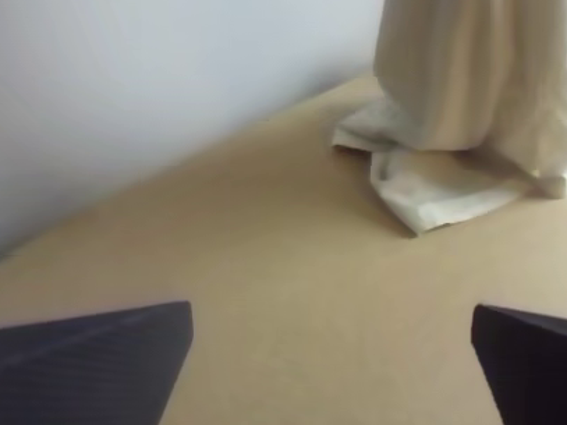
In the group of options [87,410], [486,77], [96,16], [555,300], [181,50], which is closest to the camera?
[87,410]

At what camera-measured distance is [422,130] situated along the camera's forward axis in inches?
15.64

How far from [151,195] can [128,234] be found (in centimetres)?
5.6

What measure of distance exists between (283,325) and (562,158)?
0.860ft

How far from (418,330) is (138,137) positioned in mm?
429

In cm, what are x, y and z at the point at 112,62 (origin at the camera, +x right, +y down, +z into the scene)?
(-20.2, -17.2, 51.6)

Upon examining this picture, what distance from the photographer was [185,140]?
2.070ft

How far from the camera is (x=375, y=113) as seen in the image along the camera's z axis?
52.0 cm

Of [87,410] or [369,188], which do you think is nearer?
[87,410]

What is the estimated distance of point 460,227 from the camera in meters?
0.37

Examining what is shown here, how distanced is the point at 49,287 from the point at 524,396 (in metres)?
0.39

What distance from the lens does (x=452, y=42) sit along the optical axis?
0.33 meters

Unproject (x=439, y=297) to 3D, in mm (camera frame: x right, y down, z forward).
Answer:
(107, 60, 318)

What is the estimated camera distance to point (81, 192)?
0.57 m

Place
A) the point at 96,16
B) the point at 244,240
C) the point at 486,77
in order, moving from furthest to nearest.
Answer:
the point at 96,16 → the point at 244,240 → the point at 486,77

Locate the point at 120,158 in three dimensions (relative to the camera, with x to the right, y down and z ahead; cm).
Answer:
(-20.6, -6.7, 58.1)

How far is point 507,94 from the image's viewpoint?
34.8 cm

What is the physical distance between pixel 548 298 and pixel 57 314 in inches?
14.71

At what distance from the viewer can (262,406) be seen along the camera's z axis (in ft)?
0.90

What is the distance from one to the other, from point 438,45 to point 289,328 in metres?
0.24

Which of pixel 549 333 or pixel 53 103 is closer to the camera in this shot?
pixel 549 333

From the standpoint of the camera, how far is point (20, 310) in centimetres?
36.3

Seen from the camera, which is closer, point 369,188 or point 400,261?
point 400,261
